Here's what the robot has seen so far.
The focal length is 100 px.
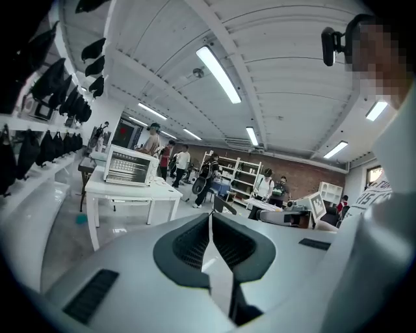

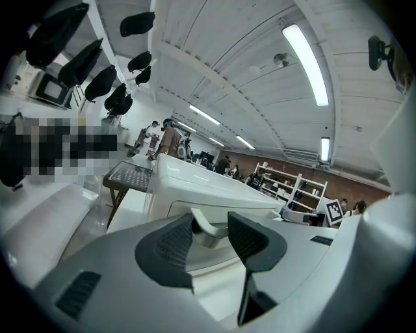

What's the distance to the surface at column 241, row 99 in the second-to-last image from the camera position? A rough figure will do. 1.6 m
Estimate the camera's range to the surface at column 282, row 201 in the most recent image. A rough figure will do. 2.9 m
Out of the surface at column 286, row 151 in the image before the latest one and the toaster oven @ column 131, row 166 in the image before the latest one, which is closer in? the toaster oven @ column 131, row 166 in the image before the latest one
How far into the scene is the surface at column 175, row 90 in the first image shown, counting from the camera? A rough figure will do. 2.2 m
